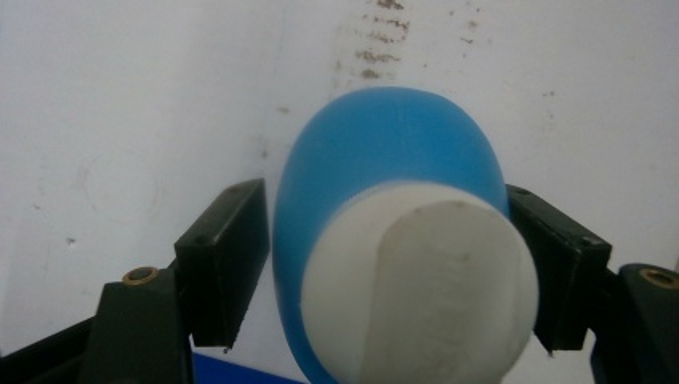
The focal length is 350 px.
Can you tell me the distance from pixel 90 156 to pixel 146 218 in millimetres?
55

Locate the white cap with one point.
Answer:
[425,288]

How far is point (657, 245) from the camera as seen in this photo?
236mm

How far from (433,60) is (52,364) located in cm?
22.7

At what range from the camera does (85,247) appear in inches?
9.42

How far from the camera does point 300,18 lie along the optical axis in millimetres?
220

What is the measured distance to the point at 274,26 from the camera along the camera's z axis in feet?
0.72

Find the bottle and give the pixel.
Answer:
(385, 160)

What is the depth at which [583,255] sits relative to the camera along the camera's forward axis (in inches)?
2.67

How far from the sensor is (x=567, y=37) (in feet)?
0.72

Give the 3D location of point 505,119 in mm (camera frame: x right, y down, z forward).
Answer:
(108, -48, 227)

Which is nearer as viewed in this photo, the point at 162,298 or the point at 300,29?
the point at 162,298

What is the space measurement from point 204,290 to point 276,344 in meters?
0.20

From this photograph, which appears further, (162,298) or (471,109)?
(471,109)

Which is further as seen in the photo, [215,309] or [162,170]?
[162,170]

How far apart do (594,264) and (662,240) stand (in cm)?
23.9

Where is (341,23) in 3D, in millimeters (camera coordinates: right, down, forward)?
(1, -108, 220)

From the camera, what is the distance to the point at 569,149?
0.750 ft

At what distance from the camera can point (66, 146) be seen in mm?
231
